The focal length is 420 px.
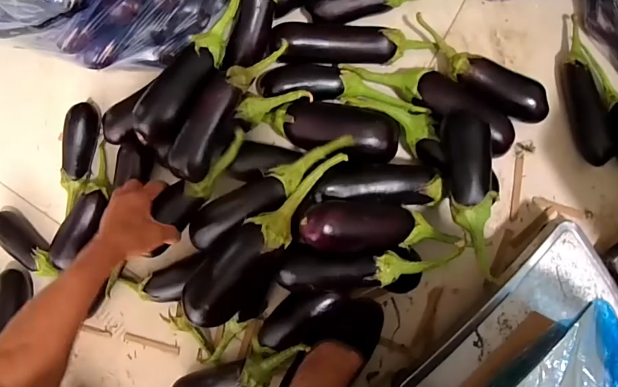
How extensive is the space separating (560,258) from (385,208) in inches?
9.61

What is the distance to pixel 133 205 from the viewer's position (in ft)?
1.526

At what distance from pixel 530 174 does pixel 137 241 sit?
1.787ft

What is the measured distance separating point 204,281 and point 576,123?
581 millimetres

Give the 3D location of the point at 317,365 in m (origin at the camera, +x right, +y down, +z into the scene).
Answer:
(0.014, 0.227, 0.528)

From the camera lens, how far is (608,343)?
0.256 m

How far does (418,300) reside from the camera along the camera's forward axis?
57.3cm

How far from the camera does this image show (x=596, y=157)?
0.528m

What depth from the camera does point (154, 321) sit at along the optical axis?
1.958 feet

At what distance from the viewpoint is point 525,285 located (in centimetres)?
47.8

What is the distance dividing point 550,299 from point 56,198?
76.5 centimetres

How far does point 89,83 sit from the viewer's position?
61.0 cm

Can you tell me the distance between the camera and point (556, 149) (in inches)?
22.43

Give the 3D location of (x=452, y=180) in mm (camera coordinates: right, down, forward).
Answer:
(168, -19, 477)

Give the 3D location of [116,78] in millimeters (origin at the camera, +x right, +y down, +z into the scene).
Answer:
(-298, -194, 607)

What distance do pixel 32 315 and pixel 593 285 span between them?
656 millimetres

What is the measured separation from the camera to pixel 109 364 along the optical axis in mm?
597
